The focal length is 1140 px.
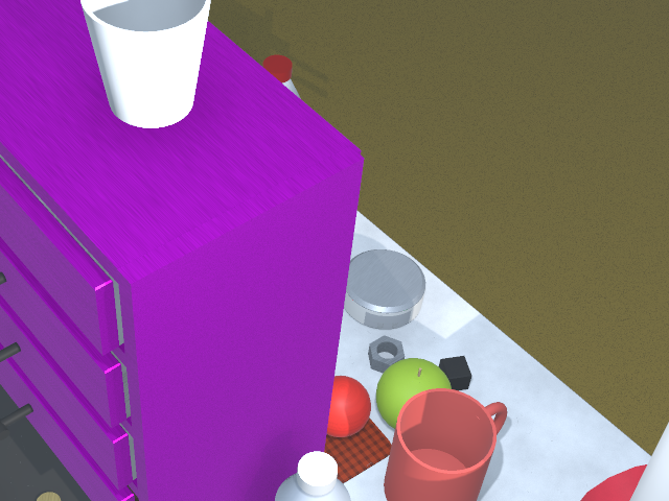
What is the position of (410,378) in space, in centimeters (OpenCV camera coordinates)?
(6.9, 11.7, 103.9)

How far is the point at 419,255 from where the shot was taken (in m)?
2.076

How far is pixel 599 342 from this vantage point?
1.973 meters

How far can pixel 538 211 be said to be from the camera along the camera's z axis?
2177 mm

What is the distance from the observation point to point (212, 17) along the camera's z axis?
98.39 inches

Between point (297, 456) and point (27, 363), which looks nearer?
point (27, 363)

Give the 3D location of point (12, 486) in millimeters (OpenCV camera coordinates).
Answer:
(-279, 205, 986)

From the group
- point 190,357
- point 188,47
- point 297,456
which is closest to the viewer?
point 188,47

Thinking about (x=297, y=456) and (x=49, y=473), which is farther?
(x=49, y=473)

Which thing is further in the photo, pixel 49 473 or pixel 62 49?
pixel 49 473

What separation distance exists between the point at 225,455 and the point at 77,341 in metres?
0.175

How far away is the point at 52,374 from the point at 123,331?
0.510 feet

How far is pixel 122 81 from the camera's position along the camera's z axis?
2.251 ft

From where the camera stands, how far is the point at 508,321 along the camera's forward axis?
1988 millimetres

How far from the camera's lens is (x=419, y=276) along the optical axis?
3.815ft

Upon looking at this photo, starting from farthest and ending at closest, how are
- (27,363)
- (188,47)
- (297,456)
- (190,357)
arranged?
1. (297,456)
2. (27,363)
3. (190,357)
4. (188,47)

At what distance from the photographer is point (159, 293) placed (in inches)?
25.82

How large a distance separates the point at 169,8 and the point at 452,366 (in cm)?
51.5

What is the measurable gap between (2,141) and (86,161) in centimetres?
5.4

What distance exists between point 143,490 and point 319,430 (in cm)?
17.9

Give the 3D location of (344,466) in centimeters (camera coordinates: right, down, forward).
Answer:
(0.9, 19.8, 104.6)

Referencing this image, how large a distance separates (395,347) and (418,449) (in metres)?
0.112

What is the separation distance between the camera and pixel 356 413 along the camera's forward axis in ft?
3.383
